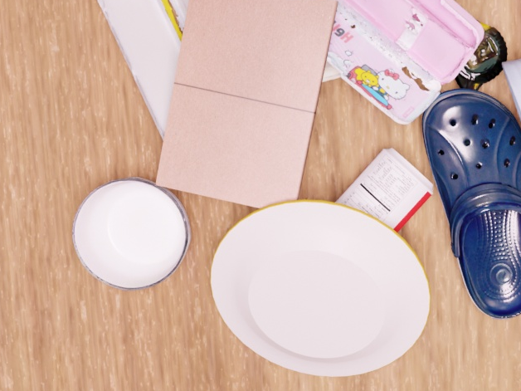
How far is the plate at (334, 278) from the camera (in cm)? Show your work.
Opposite edges: (210, 287), (428, 287)
Actual span: about 22.3 cm
Span in pixels = 428 - 210 = 218 px
Focal length: about 760 px
Distance = focal length * actual span / span in pixels = 760 * 22.3 / 218 = 77.7 cm
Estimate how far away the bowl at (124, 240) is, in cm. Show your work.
Opposite edges: (72, 233), (190, 233)
Actual span: about 12.4 cm
Span in pixels = 190 - 72 = 118 px
Distance = focal length * actual span / span in pixels = 760 * 12.4 / 118 = 79.9 cm
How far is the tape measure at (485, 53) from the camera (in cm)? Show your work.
Opposite edges: (496, 28), (467, 89)
Actual span: about 7.0 cm
Span in pixels = sqrt((496 - 467)^2 + (89 - 28)^2) = 68 px
Distance = focal length * actual span / span in pixels = 760 * 7.0 / 68 = 78.2 cm
